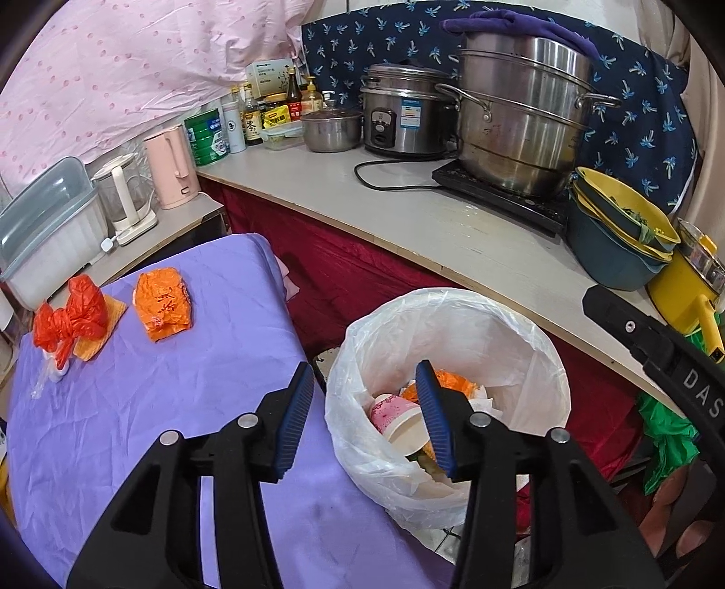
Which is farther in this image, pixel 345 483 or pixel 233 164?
pixel 233 164

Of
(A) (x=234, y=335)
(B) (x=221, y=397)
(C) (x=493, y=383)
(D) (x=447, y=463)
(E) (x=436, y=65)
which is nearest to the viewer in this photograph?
(D) (x=447, y=463)

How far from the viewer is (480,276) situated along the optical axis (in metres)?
0.35

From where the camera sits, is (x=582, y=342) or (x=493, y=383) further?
(x=493, y=383)

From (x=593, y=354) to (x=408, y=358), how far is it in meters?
0.27

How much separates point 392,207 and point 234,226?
60.8 centimetres

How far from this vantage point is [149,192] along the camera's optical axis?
2.140 ft

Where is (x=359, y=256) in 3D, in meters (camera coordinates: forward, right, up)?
(0.554, -0.008, 0.075)

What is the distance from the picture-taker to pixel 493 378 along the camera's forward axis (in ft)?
1.20

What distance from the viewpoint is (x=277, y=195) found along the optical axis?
533 mm

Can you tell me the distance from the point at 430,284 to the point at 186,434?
38.7cm

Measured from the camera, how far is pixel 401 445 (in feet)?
0.96

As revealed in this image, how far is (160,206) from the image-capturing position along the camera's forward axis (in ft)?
2.21

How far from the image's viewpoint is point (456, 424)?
77 mm

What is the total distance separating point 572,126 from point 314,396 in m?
0.59

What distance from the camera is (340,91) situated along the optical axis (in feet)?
3.09

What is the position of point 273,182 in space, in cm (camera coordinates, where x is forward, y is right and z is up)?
(58.9, -20.8, 25.8)

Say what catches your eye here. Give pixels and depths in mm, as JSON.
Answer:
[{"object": "pink paper cup", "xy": [398, 423], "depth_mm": 306}, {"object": "pale counter", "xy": [453, 236], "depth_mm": 418}, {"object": "big steel pot", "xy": [521, 132], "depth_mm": 354}, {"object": "orange packet", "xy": [163, 311], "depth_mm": 316}, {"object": "purple tabletop", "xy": [136, 407], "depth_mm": 238}, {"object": "white liner", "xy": [539, 345], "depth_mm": 284}]
